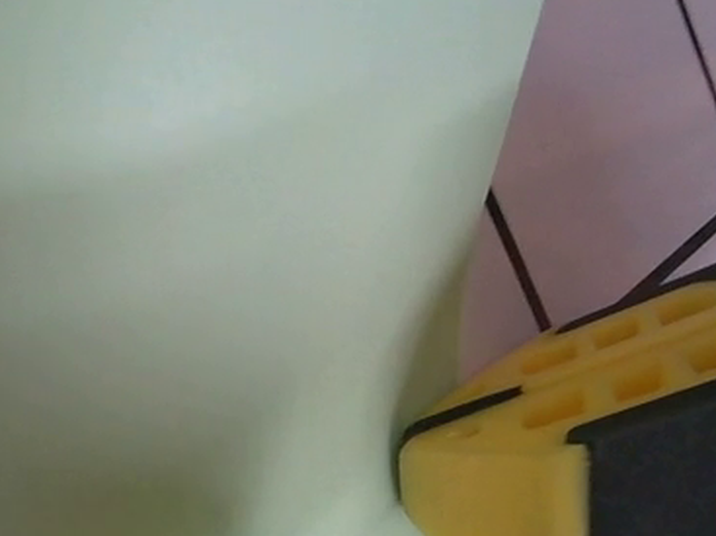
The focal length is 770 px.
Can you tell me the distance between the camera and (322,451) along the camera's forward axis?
0.126m

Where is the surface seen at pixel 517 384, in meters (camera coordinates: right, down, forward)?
(0.027, 0.020, 0.128)

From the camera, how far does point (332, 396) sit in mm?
129

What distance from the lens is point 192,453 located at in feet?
0.365

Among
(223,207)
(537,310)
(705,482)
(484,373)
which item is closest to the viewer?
(705,482)

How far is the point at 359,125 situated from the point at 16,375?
0.245 feet

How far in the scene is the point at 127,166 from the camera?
0.111 metres

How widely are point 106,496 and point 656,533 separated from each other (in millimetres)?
74

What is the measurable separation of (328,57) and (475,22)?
0.041 meters

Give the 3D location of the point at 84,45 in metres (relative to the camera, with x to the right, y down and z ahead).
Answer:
(-0.038, -0.031, 0.110)

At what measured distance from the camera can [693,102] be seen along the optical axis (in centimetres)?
21.5

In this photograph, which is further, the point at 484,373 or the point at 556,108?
the point at 556,108

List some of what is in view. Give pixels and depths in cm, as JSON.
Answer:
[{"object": "paper", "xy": [164, 264], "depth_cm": 11.3}]

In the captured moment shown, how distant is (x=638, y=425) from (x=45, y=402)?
7.7 centimetres

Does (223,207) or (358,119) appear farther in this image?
(358,119)

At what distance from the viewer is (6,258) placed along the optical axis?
10.0 centimetres

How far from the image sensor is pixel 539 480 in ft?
0.340

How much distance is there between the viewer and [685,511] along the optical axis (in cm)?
9.8
